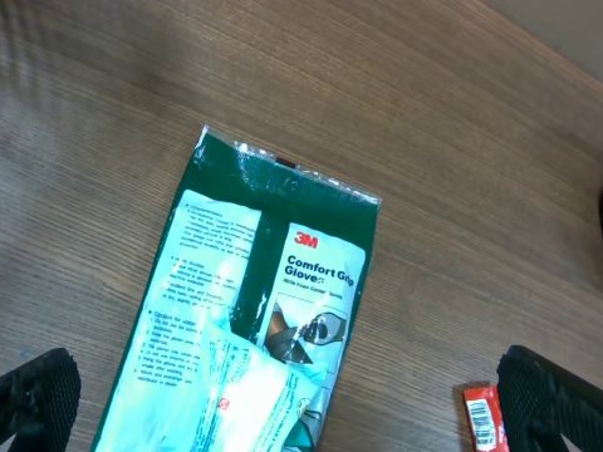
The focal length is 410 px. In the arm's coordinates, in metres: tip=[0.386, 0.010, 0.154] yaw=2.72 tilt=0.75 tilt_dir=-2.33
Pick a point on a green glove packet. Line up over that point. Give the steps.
Green glove packet: pixel (264, 313)
Where the gripper would land: (216, 346)
Error right in the picture ≈ 0.029 m
Error up in the picture ≈ 0.019 m
Picture right, in the arm's axes = (cos(yaw), sin(yaw)) = (cos(2.72), sin(2.72)) = (-0.912, 0.409)
Picture up, in the arm's axes = (-sin(yaw), cos(yaw)) = (-0.409, -0.912)
Move = error right × picture right + error up × picture up = 0.029 × (-0.912, 0.409) + 0.019 × (-0.409, -0.912) = (-0.034, -0.005) m
Goal = tip + move = (0.386, 0.010) + (-0.034, -0.005) = (0.352, 0.005) m
Distance to move = √((-0.034)² + (-0.005)²) = 0.034 m
Lined up before moving (within 0.02 m)? 0.034 ≥ 0.02, so no
